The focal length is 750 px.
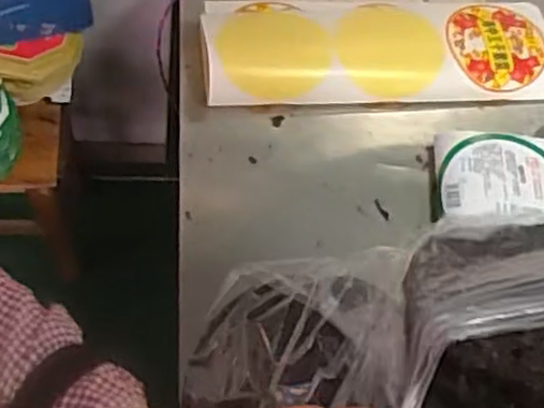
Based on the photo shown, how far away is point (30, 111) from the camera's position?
1122mm

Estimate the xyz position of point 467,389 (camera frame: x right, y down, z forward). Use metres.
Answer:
(0.089, 0.084, 0.350)

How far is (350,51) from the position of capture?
952 millimetres

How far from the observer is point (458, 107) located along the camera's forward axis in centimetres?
95.5

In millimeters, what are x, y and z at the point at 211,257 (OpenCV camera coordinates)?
(-67, 59, 831)

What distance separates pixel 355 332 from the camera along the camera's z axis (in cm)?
54.7

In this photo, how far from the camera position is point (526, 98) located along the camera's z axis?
38.25 inches

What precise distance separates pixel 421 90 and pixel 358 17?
127mm

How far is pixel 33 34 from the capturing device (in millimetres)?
1032

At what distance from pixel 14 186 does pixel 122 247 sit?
1.605 ft

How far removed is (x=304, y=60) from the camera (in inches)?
36.93

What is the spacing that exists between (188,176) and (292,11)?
0.26 meters

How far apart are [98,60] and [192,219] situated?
20.46 inches

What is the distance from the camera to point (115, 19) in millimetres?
1172

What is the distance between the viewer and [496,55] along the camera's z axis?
96.2 centimetres

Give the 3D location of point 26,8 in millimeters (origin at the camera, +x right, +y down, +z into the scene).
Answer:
(-337, -269, 1004)

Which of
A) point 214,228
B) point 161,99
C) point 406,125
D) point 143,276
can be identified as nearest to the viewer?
point 214,228

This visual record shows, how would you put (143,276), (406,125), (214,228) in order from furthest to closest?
(143,276), (406,125), (214,228)

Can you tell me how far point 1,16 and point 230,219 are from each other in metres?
0.45

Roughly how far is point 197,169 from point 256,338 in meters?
0.37

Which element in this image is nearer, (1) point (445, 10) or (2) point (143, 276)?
(1) point (445, 10)

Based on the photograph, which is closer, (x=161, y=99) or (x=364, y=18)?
(x=364, y=18)

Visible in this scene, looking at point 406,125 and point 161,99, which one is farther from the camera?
point 161,99
